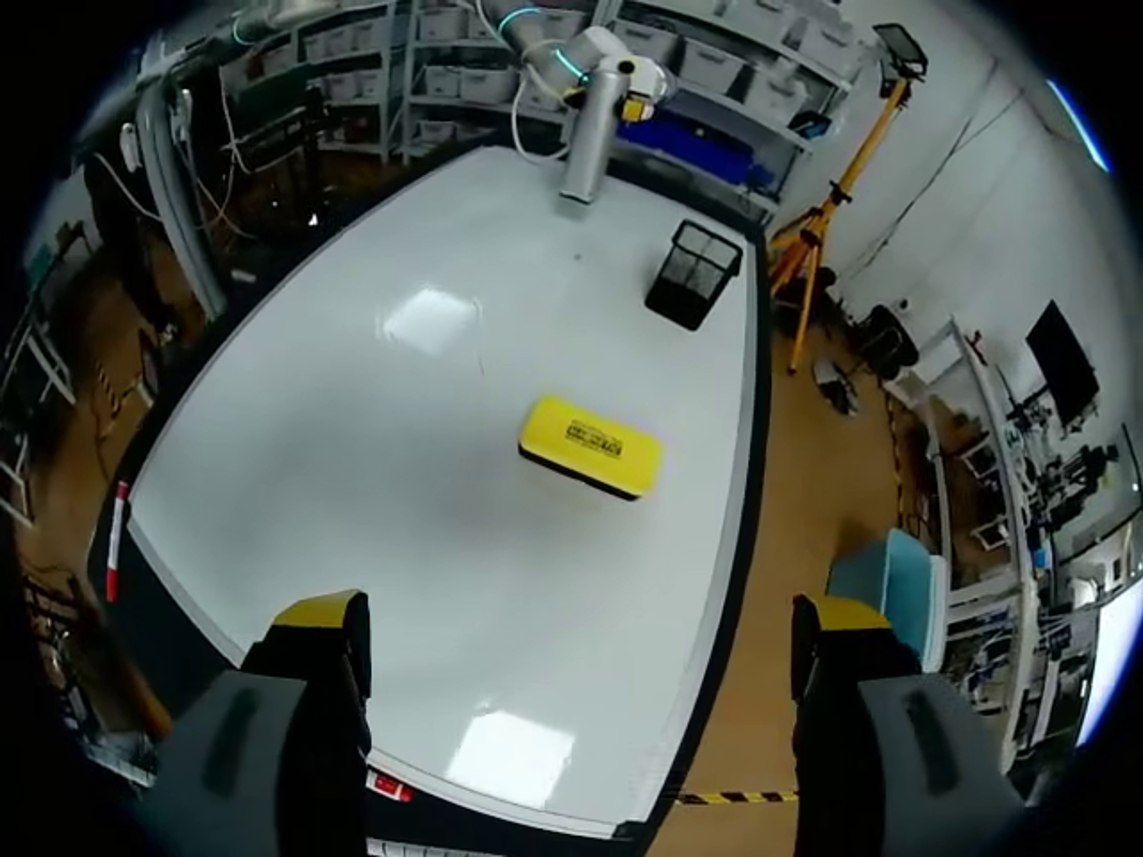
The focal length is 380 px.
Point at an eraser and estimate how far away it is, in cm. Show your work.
Pixel: (590, 449)
Endpoints: (525, 419), (656, 474)
Apparent span = sqrt((656 - 525)^2 + (474 - 419)^2) = 142 px
Physical span: about 11.3 cm
Depth = focal length * physical span / apparent span = 380 * 11.3 / 142 = 30.2 cm
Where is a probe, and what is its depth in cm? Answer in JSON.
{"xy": [588, 150], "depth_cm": 36.6}
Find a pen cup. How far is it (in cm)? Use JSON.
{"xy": [695, 272], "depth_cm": 36.4}
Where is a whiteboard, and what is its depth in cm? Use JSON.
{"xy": [449, 322], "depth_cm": 35.4}
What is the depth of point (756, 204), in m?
1.590
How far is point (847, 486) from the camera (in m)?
1.424
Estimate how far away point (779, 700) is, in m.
0.933
